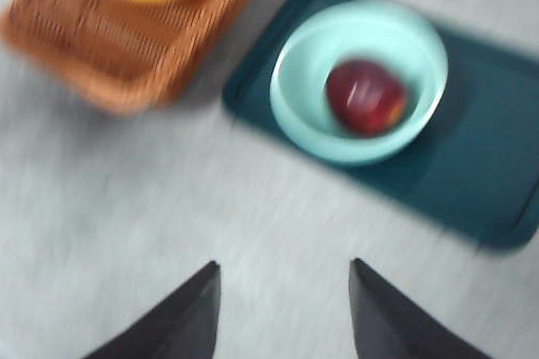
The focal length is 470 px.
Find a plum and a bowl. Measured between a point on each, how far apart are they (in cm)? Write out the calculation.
Plum: pixel (364, 96), depth ≈ 33.7 cm
Bowl: pixel (300, 104), depth ≈ 36.4 cm
Difference across the image ≈ 4.5 cm
Depth difference = 36.4 − 33.7 = 2.7 cm
Straight-line distance = √(difference across the image² + depth difference²) = √(4.5² + 2.7²) = 5.2 cm
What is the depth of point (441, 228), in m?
0.34
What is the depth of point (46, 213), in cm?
40.9
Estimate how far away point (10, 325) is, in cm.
37.6
